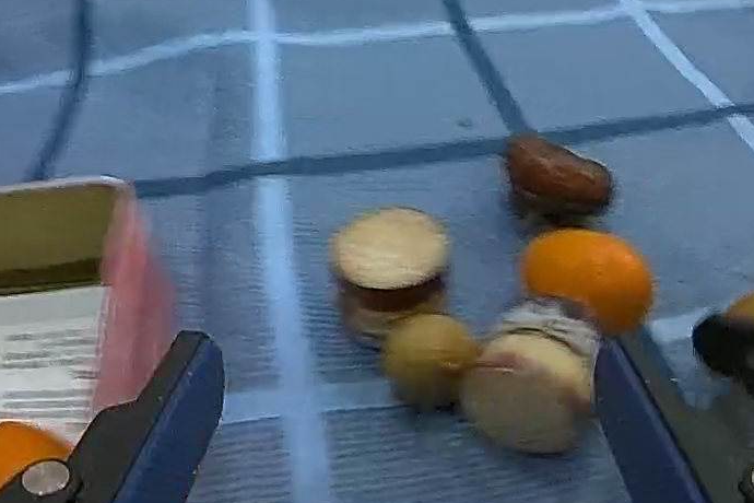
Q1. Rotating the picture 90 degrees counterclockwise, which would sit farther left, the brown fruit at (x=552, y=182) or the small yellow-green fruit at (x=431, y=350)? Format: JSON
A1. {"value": "the brown fruit"}

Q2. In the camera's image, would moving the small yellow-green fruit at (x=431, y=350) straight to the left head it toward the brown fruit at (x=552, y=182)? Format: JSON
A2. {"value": "no"}

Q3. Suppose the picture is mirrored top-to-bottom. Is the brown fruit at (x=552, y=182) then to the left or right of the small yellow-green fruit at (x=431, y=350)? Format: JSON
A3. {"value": "right"}

